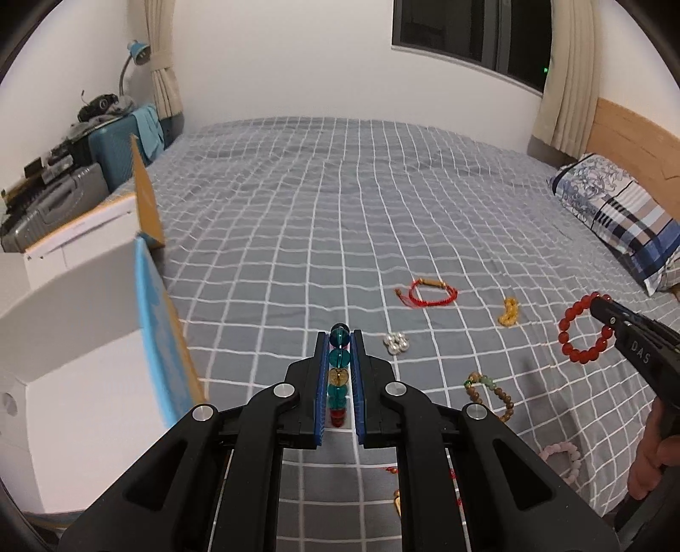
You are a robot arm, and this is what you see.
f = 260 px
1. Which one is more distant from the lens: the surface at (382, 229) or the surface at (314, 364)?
I'd go with the surface at (382, 229).
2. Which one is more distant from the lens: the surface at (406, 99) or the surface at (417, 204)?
I'd go with the surface at (406, 99).
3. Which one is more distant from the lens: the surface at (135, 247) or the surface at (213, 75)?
I'd go with the surface at (213, 75).
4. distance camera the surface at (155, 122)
767 mm, roughly.
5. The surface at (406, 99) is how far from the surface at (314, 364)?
The distance is about 1189 mm.
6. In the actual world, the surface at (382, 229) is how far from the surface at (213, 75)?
roughly 1093 mm
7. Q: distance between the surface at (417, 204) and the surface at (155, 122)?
Around 1110 mm.
